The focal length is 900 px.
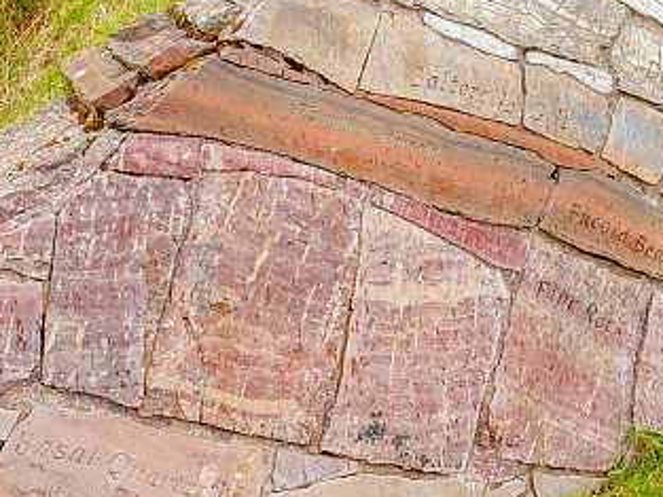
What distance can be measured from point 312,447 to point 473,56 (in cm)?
154

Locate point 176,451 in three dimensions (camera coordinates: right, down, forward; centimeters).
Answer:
(-51, 66, 302)

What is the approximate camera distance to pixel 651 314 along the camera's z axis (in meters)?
3.61

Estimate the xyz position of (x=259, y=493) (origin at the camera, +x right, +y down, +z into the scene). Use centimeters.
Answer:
(-24, 81, 308)

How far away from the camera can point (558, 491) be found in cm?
342

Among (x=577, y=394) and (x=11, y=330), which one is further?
(x=577, y=394)

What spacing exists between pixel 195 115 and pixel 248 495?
1.29 meters

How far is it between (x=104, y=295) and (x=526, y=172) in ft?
5.30

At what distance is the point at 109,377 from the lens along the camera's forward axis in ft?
9.75

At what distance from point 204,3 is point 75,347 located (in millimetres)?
1414

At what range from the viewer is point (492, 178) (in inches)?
133

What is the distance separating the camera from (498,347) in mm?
3327

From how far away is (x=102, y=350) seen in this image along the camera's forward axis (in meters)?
2.97

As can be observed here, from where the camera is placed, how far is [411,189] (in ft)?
10.7

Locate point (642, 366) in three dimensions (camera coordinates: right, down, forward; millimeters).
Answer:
(1189, 446, 3578)

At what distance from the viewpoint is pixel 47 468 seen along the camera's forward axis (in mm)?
2913

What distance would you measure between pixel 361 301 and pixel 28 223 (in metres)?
1.16

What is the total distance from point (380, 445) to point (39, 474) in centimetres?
114

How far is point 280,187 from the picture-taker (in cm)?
311

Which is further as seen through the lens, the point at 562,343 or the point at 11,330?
the point at 562,343
